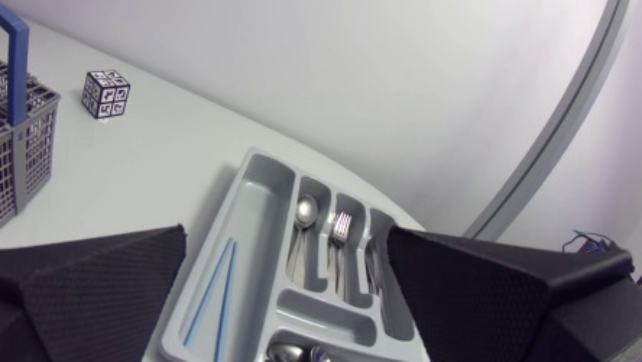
[request] Find the distance between the spot at pixel (180, 219) and the camera. [inches] No need to be exact.
[reply] About 15 inches from the camera.
[request] Is the spot at pixel (198, 280) or the spot at pixel (263, 241) the nearer one?
[reply] The spot at pixel (198, 280) sits closer.
[request] What's the distance to the spot at pixel (65, 184) from the camera position? [inches] No need to be exact.
[reply] It's about 13 inches away.
[request] how far between the spot at pixel (104, 330) and the spot at pixel (65, 184)
[inches] No need to be exact.
[reply] 15 inches or so.
[request] The spot at pixel (263, 241) and the spot at pixel (180, 219): distance? [inches] No need to be exact.
[reply] ~5 inches
[request] what is distance between the spot at pixel (198, 280) and the spot at pixel (274, 168)
[inches] No need to be exact.
[reply] Just about 10 inches.
[request] How far from the camera would you say the spot at pixel (274, 168) is? [inches] No need to be exact.
[reply] About 21 inches.
